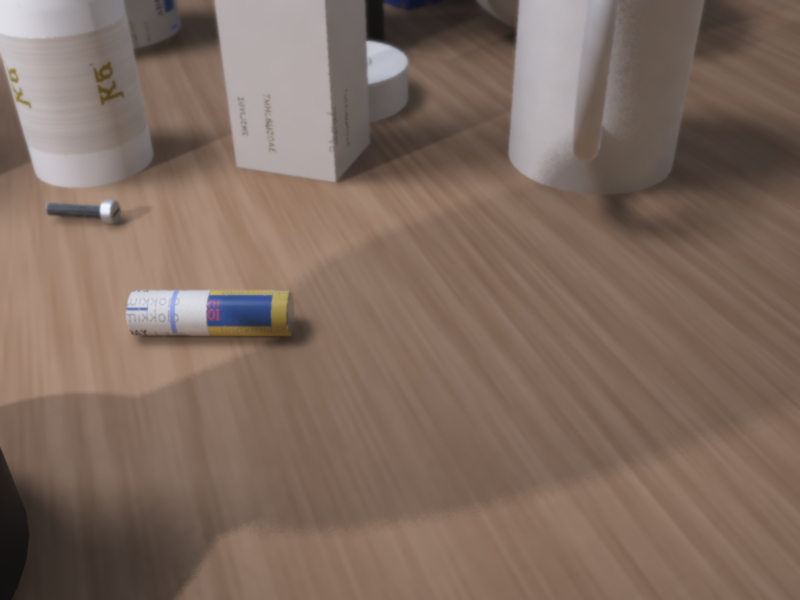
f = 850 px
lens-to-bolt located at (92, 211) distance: 324 mm
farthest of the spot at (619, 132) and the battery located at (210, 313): the spot at (619, 132)
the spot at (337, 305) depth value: 282 mm
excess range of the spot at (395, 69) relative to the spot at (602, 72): 129 mm
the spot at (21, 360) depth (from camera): 261 mm
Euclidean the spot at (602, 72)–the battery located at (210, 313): 149 mm
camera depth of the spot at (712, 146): 378 mm
